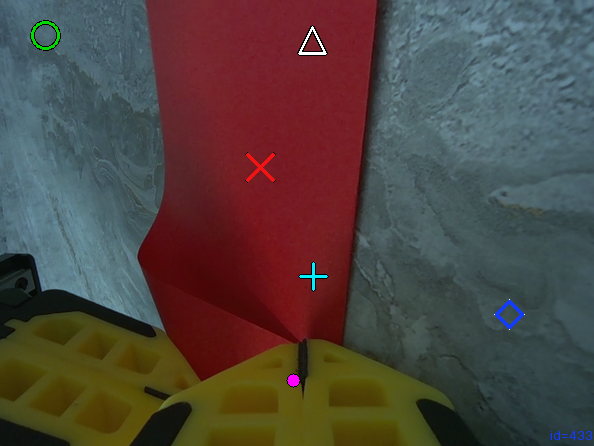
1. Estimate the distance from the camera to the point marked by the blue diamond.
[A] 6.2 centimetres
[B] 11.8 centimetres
[A]
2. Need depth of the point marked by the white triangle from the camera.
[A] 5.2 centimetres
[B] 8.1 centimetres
[B]
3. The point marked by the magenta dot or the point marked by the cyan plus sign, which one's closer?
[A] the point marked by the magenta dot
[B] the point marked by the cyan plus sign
[A]
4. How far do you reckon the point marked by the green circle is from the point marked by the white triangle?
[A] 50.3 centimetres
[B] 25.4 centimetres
[B]
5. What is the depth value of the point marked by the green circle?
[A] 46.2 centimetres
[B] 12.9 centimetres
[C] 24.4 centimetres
[C]
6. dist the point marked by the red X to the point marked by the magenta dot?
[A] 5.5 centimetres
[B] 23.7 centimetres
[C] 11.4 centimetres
[A]
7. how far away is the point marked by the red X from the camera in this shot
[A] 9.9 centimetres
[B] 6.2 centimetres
[A]
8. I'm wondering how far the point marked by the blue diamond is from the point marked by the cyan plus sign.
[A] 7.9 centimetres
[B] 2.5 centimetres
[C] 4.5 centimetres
[C]
